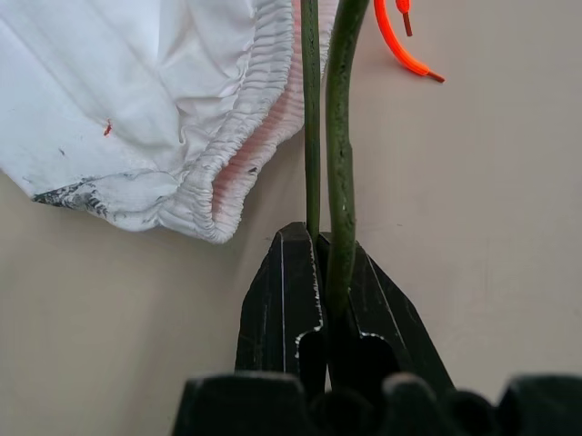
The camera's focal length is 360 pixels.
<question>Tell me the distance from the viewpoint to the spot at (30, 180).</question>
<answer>About 12.3 cm</answer>
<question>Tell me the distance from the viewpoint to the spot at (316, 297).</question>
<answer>About 6.3 cm</answer>
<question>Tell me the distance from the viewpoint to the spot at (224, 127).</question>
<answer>About 12.3 cm</answer>
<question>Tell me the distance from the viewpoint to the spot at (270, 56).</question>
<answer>About 12.2 cm</answer>
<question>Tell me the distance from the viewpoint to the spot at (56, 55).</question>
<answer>About 13.1 cm</answer>
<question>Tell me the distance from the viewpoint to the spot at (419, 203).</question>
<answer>About 15.4 cm</answer>
